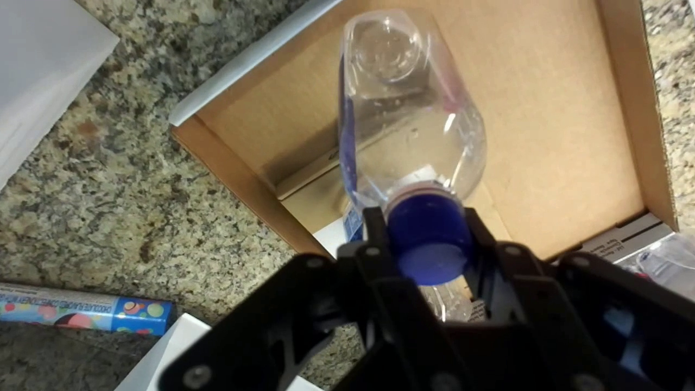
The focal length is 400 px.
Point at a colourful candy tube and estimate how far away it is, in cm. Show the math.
Location: (81, 309)
Edge pixels: (84, 328), (88, 293)
Size in pixels = sqrt((88 - 84)**2 + (328 - 293)**2) = 35 px
Actual size ~ 3.4 cm
Depth = focal length * actual size / size in pixels = 400 * 3.4 / 35 = 38.9 cm
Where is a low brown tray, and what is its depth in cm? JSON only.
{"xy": [554, 124], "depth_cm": 36.8}
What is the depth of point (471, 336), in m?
0.093
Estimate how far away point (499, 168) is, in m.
0.390
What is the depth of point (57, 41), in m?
0.279
